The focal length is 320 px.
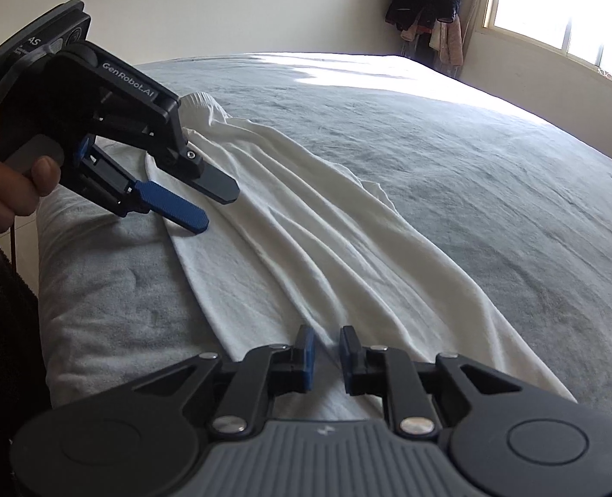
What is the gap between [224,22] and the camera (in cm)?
145.7

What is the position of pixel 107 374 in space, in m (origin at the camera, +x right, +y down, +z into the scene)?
(-0.101, 0.062, 0.130)

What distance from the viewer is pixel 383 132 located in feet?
1.482

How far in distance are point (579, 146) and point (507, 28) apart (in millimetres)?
1802

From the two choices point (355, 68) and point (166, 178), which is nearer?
point (166, 178)

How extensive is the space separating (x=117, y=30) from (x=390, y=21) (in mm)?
2006

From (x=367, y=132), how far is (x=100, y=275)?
0.389 meters

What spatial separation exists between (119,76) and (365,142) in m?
0.338

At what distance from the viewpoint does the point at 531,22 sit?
1575 mm

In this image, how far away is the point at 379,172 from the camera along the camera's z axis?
1.117 feet

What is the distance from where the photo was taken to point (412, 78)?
106.3 centimetres

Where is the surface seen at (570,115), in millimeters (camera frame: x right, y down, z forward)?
(1903, -993, 1588)

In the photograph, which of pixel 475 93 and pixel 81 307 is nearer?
pixel 81 307

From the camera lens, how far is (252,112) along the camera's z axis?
0.456 metres

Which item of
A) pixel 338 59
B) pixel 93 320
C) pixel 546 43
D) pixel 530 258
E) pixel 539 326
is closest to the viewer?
pixel 93 320

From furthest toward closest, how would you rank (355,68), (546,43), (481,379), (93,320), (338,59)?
(546,43)
(338,59)
(355,68)
(93,320)
(481,379)

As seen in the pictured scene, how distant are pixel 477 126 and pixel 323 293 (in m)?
0.663

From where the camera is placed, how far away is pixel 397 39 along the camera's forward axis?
2260 mm

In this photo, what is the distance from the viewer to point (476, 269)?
22.4 centimetres

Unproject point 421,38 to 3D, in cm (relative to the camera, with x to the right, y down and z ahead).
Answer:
(91.5, -173.4, 209.8)

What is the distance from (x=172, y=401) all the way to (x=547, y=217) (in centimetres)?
42.2

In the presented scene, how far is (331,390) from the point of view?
5.08 inches

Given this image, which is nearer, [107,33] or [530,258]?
[530,258]
